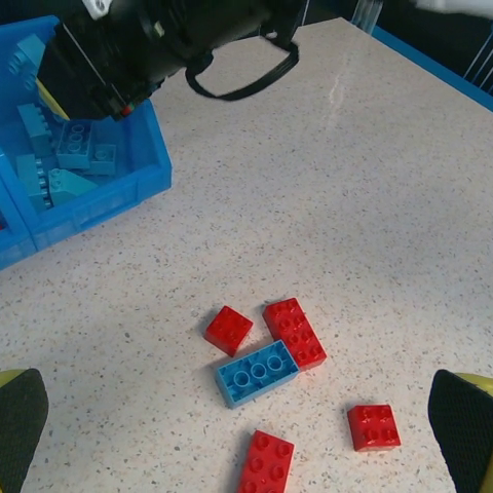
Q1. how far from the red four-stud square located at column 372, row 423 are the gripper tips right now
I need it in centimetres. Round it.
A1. The distance separating the red four-stud square located at column 372, row 423 from the fingertips is 28 cm.

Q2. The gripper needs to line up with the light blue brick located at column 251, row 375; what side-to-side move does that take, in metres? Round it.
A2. Measured left/right from the fingertips, the light blue brick located at column 251, row 375 sits 0.01 m to the right.

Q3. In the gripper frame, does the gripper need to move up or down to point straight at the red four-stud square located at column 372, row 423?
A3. To aim directly at the red four-stud square located at column 372, row 423, the end effector must shift, in its own frame, down.

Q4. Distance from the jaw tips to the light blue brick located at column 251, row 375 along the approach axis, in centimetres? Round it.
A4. Counting only the direction the gripper points, the light blue brick located at column 251, row 375 is ahead of the jaw tips by 18 cm.

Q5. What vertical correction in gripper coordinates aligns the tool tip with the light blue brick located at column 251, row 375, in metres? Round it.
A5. In the tool frame, the vertical correction needed to align with the light blue brick located at column 251, row 375 is 0.17 m down.

